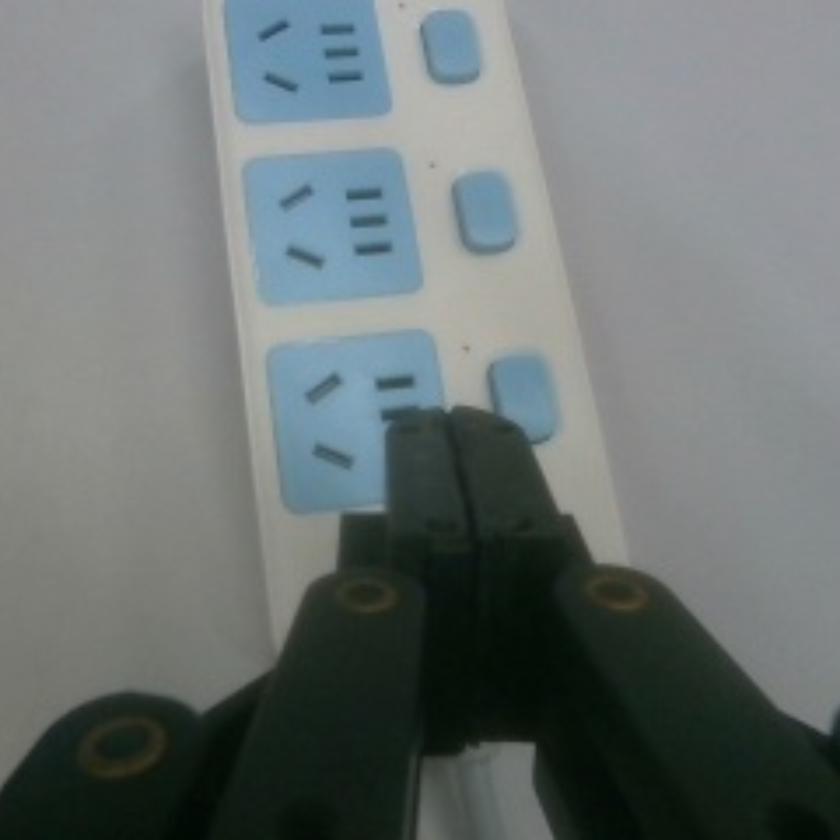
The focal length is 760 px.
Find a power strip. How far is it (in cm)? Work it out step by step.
Location: (411, 260)
Endpoints: (240, 320), (566, 279)
Span in the image = sqrt((566 - 240)^2 + (320 - 279)^2) = 329 px
Real span ≈ 7.0 cm
Distance = focal length * real span / span in the image = 760 * 7.0 / 329 = 16.2 cm
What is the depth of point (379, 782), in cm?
5.2
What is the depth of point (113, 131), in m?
0.19
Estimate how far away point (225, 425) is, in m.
0.18
